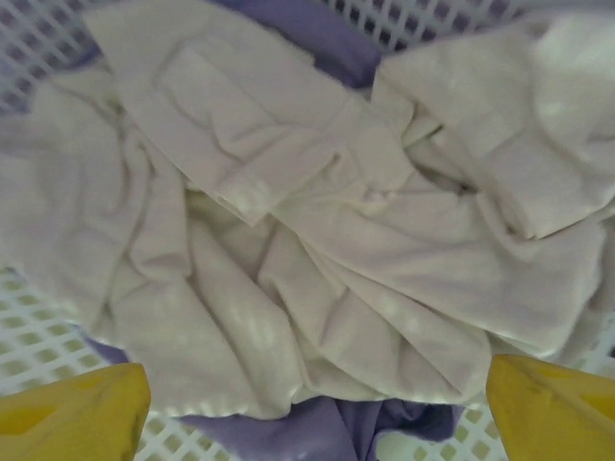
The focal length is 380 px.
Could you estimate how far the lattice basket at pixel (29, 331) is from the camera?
Approximately 0.157 m.
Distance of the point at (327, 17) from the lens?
0.209 m or so.
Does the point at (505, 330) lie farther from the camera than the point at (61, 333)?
No
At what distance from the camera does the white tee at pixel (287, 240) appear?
That's 0.188 m.
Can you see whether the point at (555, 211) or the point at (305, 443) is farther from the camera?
The point at (305, 443), it's more distant.
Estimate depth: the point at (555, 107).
Depth: 0.156 m.
